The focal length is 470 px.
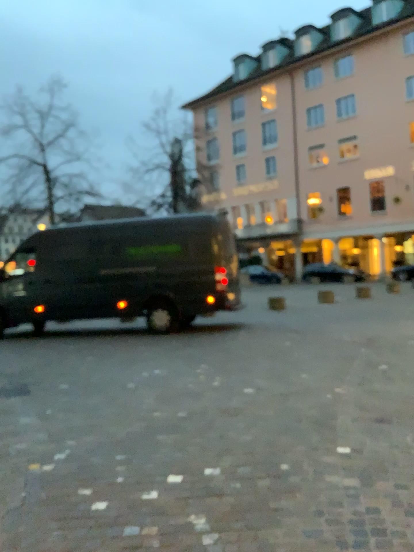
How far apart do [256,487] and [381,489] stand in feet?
2.43

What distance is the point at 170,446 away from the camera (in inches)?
145

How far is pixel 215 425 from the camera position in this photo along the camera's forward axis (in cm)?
412

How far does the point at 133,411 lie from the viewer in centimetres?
466

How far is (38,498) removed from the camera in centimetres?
295

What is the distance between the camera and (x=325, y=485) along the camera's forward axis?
2855 mm

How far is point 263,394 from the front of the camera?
16.2ft

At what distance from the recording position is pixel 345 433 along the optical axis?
3697mm

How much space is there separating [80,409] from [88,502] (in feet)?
6.91

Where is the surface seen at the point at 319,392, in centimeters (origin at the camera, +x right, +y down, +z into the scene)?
(118, 128, 488)

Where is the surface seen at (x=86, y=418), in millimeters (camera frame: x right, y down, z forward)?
(-1175, 1454, 4566)

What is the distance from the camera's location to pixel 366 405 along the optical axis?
14.3ft

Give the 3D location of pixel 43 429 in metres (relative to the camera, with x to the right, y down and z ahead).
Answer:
(-1.53, 1.49, 4.36)

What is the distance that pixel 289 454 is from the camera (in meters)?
3.35
